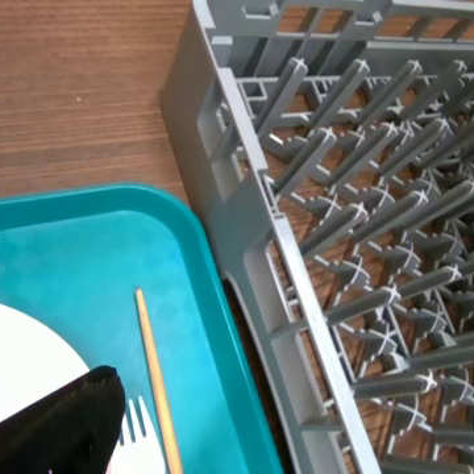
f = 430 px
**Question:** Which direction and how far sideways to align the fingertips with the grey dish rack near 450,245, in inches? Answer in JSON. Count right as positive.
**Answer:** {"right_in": 5.0}

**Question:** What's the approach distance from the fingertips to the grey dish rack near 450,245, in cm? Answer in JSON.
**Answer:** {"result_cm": 25.0}

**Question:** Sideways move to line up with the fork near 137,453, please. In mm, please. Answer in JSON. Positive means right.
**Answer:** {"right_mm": -91}

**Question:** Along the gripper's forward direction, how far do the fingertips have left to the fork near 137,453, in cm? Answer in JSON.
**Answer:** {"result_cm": 8.9}

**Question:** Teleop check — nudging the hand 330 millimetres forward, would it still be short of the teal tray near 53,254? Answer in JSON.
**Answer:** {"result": false}

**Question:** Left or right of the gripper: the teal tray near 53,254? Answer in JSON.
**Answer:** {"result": "left"}

